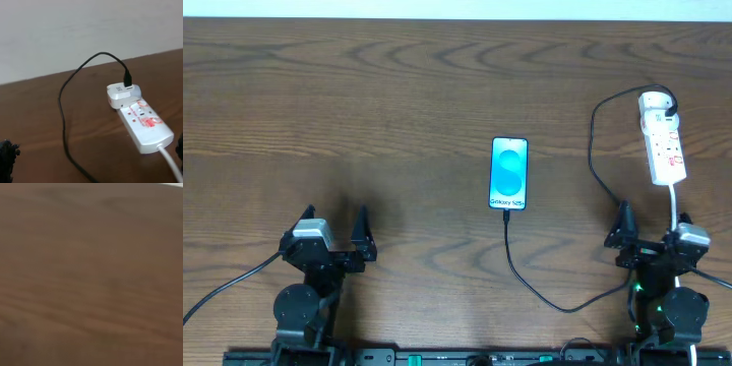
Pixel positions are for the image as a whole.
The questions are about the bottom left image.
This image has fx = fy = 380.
Q: Depth to the surface at (48, 267), please. No need to be exact. Tell me briefly.
A: 389 millimeters from the camera.
Q: Estimate the distance that separates the surface at (86, 237) and the surface at (48, 267). No need to be exact. Answer in a sentence.
A: I get 76 millimeters.
Q: Which is closer to where the photo was taken from, the surface at (86, 237) or the surface at (26, 299)? Answer in a sentence.
A: It looks like the surface at (26, 299) is nearer.
Q: Tell me if the surface at (147, 356) is farther away than the surface at (53, 271). Yes or no?
A: no
Q: Is the surface at (86, 330) less than 700 millimeters out from the lens? Yes or no?
A: yes
Q: Tell me the distance from the viewpoint to the surface at (129, 302). No need to be exact. Tell me briefly.
A: Estimated at 368 millimeters.
